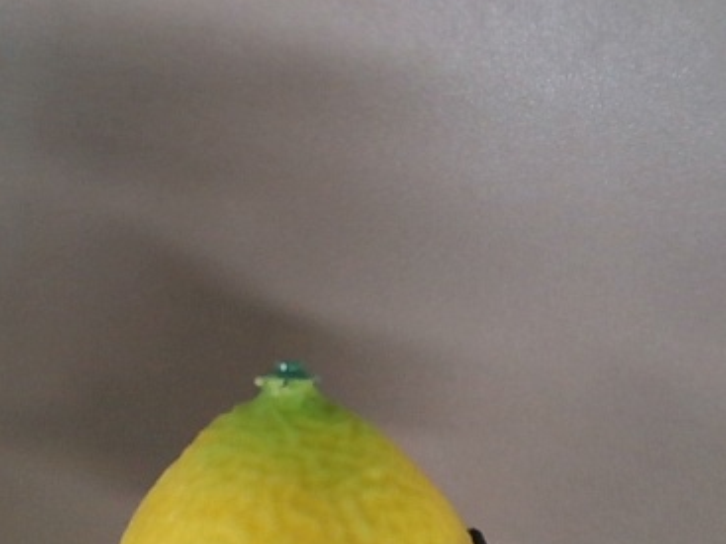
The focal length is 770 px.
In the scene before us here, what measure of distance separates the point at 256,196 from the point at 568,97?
0.093m

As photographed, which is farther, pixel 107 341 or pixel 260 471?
pixel 107 341

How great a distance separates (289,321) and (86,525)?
0.328 feet

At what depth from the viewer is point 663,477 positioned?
0.244 m

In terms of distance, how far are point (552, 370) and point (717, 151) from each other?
80 millimetres

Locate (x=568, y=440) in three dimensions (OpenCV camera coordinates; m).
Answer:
(0.065, 0.053, 0.241)

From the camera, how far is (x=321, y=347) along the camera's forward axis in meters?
0.234

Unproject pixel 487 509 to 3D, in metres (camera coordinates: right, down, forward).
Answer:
(0.041, 0.077, 0.248)

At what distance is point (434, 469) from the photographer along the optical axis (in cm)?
24.4

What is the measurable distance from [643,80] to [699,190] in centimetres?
3.6

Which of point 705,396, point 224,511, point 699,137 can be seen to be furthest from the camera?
point 705,396

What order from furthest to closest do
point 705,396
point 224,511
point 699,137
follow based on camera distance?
point 705,396, point 699,137, point 224,511

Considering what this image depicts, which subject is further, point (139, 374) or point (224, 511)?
point (139, 374)

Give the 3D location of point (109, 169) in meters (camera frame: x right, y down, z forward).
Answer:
(-0.073, -0.030, 0.221)

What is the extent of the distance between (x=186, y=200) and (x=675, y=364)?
6.13 inches

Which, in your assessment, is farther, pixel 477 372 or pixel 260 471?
pixel 477 372

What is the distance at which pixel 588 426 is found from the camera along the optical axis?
0.239 meters

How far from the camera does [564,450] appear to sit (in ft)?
0.793

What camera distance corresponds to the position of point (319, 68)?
0.699ft

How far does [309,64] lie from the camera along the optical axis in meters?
0.213

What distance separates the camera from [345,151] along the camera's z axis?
0.219 metres

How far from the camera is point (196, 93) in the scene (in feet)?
0.707

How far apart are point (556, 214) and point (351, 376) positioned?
0.258 feet
